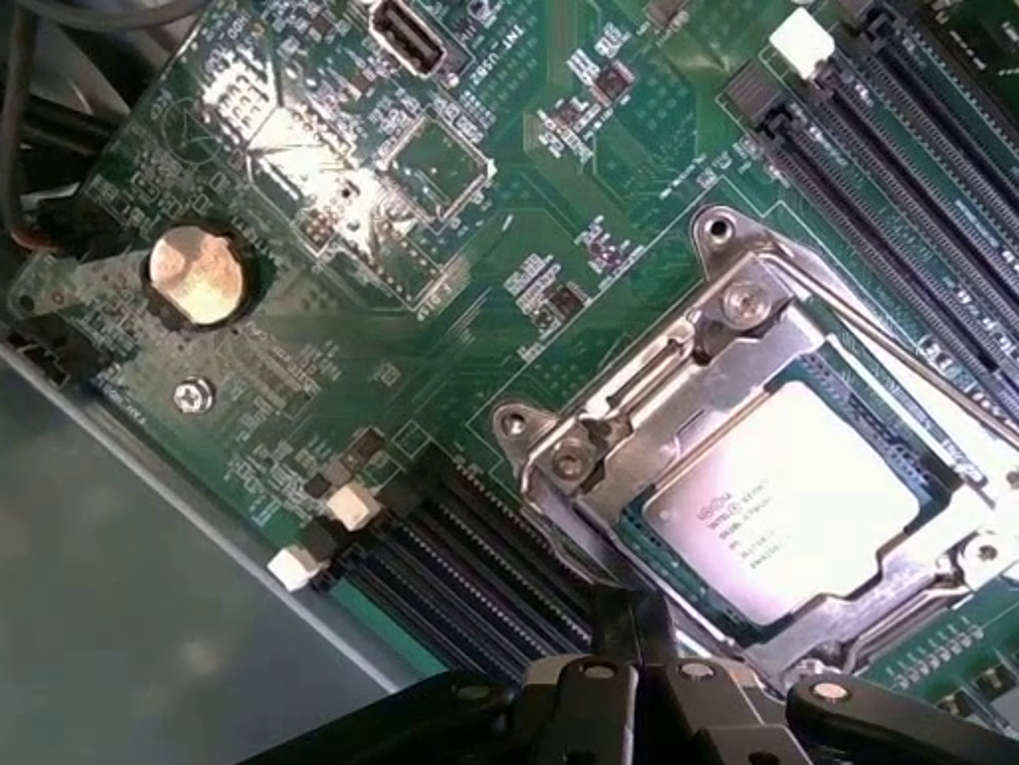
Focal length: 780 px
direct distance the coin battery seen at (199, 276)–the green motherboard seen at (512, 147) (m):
0.068
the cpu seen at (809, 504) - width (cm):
4.3
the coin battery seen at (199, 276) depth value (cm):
15.5
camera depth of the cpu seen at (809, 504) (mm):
153
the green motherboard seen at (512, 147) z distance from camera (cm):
14.6
